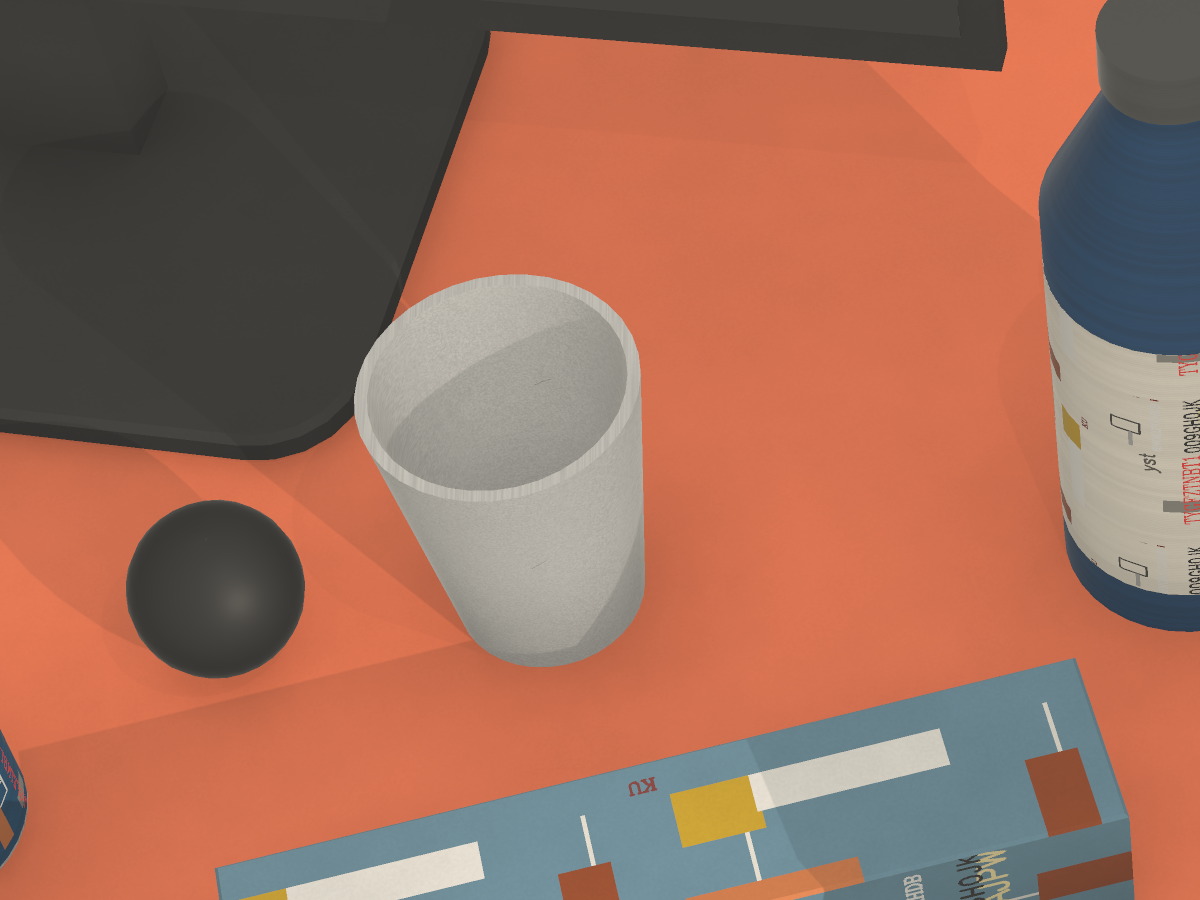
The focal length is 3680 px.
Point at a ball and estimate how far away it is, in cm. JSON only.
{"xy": [215, 589], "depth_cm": 86.3}
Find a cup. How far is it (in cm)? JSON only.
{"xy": [510, 423], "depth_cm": 88.4}
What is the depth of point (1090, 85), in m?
0.972
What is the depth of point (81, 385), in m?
0.946
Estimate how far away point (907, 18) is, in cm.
86.2
